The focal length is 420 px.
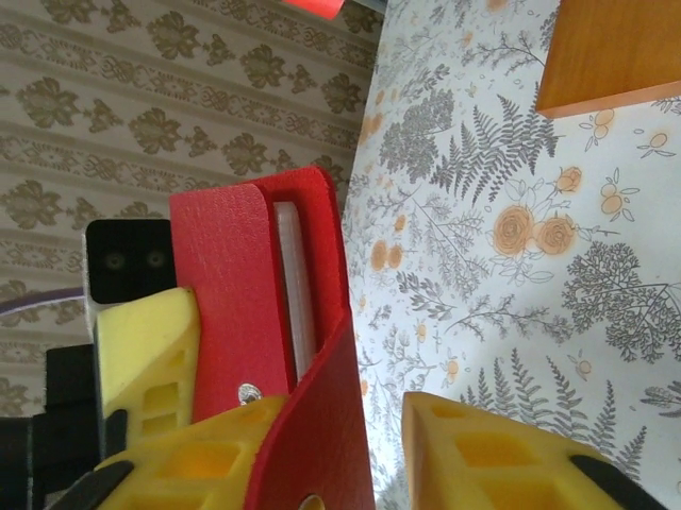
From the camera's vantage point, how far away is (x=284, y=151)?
68.9 centimetres

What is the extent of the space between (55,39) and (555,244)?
662 mm

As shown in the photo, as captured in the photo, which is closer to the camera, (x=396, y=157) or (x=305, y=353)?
(x=305, y=353)

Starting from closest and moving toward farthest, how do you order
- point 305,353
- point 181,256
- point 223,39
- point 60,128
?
1. point 305,353
2. point 181,256
3. point 60,128
4. point 223,39

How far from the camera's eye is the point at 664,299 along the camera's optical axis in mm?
221

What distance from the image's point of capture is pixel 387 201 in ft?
1.728

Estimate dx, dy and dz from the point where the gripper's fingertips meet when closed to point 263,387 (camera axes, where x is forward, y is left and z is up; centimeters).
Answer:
(0.3, 2.0, 0.5)

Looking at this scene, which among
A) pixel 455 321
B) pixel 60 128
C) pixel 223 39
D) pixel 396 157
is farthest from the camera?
pixel 223 39

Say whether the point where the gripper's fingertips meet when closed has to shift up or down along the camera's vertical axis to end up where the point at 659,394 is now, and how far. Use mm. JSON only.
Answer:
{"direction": "down", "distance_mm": 38}

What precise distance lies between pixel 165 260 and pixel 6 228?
517mm

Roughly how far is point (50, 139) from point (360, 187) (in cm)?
43.6

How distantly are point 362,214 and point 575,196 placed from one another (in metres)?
0.338

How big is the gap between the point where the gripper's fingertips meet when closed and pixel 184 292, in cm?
6.2

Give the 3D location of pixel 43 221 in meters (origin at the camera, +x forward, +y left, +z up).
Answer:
(0.576, 0.422, 0.047)

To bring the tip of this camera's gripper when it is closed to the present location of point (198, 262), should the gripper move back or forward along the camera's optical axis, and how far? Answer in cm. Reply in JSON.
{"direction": "forward", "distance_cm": 2.5}

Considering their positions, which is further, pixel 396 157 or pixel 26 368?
pixel 26 368

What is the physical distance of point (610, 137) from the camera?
26.4 centimetres

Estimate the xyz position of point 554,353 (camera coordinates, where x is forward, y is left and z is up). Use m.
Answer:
(0.276, -0.141, -0.066)

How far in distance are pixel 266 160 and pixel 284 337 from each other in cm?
62.7

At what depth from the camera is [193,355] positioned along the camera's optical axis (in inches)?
4.77

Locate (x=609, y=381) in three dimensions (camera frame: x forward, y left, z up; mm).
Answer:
(240, -155, -74)

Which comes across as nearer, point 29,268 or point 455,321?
point 455,321

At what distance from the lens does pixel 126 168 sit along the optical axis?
606mm

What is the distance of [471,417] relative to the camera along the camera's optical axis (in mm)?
76

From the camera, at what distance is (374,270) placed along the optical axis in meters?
0.530

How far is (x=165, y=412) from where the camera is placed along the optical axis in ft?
0.405

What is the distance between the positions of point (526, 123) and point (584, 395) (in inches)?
8.20
